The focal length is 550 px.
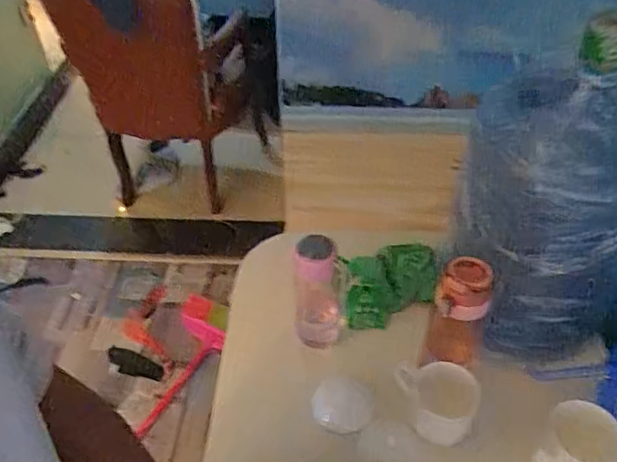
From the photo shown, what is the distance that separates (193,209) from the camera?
236.3cm

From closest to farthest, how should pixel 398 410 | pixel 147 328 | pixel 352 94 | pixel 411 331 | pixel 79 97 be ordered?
pixel 398 410
pixel 411 331
pixel 352 94
pixel 147 328
pixel 79 97

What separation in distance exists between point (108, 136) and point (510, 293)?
81.64 inches

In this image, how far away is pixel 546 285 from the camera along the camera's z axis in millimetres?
725

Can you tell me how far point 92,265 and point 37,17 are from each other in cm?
124.7

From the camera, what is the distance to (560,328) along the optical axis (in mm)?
741

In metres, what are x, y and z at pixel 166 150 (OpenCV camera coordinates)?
(-0.644, -0.364, 2.478)

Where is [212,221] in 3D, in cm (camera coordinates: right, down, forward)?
(-40.7, -4.0, 231.0)

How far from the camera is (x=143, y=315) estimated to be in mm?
1886

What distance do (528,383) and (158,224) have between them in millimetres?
1937

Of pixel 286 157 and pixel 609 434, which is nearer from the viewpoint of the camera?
pixel 609 434

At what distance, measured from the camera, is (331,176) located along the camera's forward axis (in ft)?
5.940

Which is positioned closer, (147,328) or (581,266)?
(581,266)

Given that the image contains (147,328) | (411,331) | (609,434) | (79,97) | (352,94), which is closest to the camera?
(609,434)

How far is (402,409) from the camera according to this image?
0.751 metres

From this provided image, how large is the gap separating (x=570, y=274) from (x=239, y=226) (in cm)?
169.6

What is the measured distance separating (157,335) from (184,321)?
0.098 metres

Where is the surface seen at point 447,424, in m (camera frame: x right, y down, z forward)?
(0.184, 0.257, 0.726)

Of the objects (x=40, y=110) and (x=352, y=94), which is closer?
(x=352, y=94)

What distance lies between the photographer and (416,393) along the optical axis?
2.453 ft

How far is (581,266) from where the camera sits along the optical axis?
69.5 cm

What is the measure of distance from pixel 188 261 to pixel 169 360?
0.406 metres

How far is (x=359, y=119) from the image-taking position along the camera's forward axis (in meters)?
1.548
